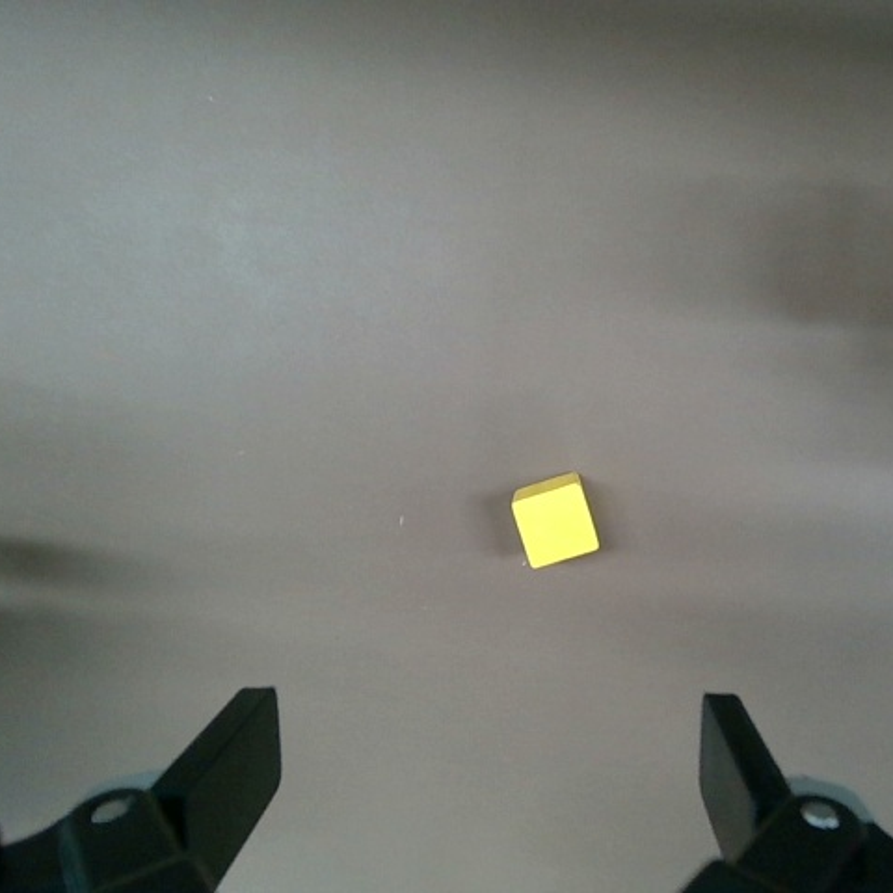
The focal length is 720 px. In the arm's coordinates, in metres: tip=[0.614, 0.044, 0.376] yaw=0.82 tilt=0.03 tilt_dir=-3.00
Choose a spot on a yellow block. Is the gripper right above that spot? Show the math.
Yellow block: pixel (553, 519)
Spot straight below the gripper: (536, 485)
Error right in the picture: about 0.012 m
Error up in the picture: about -0.020 m
Picture right, in the arm's axes = (cos(yaw), sin(yaw)) = (cos(0.82), sin(0.82)) = (0.682, 0.731)
Picture up, in the arm's axes = (-sin(yaw), cos(yaw)) = (-0.731, 0.682)
Move = error right * picture right + error up * picture up = 0.012 * (0.682, 0.731) + (-0.020) * (-0.731, 0.682) = (0.023, -0.005) m
Goal = tip + move = (0.614, 0.044) + (0.023, -0.005) = (0.637, 0.039) m
Length of the move = sqrt(0.023^2 + (-0.005)^2) = 0.024 m
Lined up (within 0.02 m)? 0.024 >= 0.02, so no
